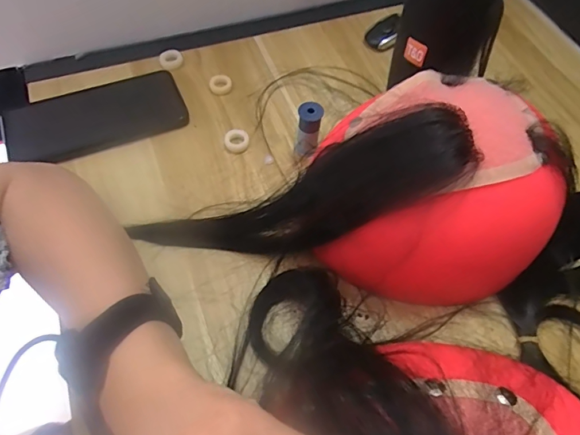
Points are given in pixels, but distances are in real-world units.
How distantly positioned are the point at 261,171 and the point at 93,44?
24.1 centimetres

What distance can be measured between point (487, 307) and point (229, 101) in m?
0.309

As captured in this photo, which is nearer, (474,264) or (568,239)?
(474,264)

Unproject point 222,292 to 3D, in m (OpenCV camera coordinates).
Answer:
(-0.053, 0.059, 0.332)

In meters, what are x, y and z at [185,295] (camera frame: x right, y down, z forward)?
(-0.081, 0.060, 0.329)

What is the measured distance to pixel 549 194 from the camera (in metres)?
0.273

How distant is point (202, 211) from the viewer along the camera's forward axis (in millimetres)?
367

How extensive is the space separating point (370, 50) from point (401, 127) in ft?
0.898

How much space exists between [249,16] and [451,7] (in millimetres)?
261

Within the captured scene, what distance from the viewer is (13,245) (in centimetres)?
27.1

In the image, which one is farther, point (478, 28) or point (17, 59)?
point (17, 59)

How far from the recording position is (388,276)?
0.933ft

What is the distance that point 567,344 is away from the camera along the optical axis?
314 millimetres

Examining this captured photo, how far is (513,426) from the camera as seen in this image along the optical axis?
0.179 m

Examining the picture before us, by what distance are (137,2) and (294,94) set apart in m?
0.171

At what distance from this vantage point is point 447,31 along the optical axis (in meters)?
0.325

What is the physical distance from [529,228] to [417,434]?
167 millimetres

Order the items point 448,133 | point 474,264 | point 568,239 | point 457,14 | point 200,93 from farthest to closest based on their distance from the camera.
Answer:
point 200,93 → point 568,239 → point 457,14 → point 474,264 → point 448,133

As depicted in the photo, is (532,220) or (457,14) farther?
(457,14)

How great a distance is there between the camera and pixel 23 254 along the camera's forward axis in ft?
0.898

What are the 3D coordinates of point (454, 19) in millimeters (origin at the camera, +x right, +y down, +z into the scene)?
(124, -149, 316)

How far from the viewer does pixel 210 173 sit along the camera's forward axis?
0.390m

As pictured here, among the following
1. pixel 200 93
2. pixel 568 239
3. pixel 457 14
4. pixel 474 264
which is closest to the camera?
pixel 474 264
